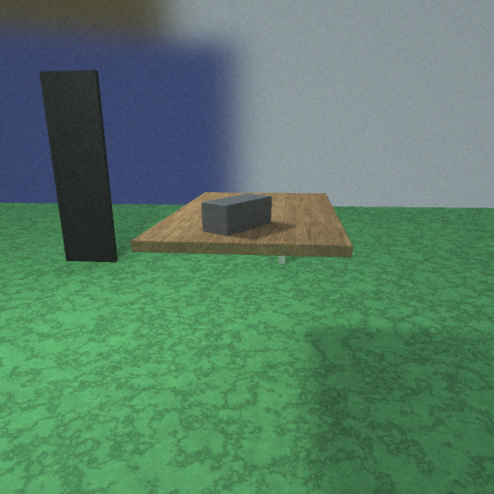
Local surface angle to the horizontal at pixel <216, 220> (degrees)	90
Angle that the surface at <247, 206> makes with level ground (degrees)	89
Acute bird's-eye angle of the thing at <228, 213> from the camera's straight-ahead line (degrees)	40
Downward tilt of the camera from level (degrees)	16
